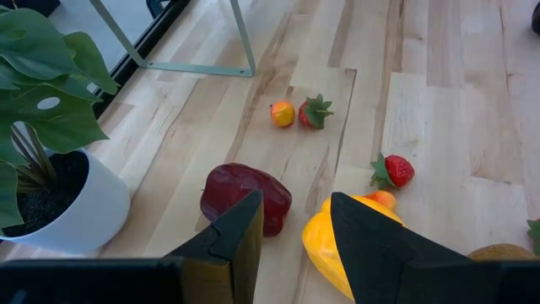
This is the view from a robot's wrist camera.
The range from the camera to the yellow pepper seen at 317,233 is twenty-one centimetres.
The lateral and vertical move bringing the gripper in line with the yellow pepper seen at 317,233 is two centimetres right and seven centimetres down.
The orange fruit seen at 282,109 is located twenty-three centimetres from the end effector's fingertips.
